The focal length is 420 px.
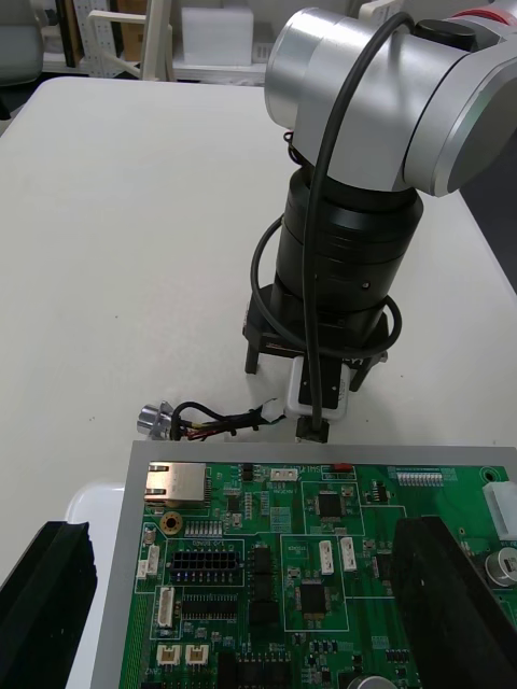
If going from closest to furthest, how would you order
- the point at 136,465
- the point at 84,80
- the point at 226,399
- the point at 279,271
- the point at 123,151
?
the point at 136,465
the point at 279,271
the point at 226,399
the point at 123,151
the point at 84,80

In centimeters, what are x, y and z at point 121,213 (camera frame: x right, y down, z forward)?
(-17.6, -17.1, 55.6)

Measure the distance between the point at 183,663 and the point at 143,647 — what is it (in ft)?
0.051

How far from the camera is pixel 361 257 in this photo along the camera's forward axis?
261 millimetres

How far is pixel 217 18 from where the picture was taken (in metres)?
2.079

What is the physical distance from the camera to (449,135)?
193 mm

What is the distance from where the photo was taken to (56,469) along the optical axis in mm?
357

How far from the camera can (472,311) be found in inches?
19.12

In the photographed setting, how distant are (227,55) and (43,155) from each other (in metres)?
1.998

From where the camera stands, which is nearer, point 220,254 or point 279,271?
point 279,271

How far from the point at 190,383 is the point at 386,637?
28.8 centimetres

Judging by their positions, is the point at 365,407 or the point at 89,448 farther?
the point at 365,407

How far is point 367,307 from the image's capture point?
0.299 metres

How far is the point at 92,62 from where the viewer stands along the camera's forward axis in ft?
6.952

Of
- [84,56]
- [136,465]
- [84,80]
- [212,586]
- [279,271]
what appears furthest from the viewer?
[84,56]

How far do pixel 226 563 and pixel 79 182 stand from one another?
0.584m

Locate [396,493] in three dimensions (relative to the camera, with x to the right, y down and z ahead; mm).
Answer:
(65, 69, 192)

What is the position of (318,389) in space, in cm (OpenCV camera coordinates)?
(4.0, 2.9, 26.5)

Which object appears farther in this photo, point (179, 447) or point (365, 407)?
point (365, 407)

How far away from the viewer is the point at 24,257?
0.494 m

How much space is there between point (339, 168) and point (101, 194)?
0.446 metres

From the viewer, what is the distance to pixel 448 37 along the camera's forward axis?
0.203 meters

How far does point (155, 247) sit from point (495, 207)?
7.068 ft
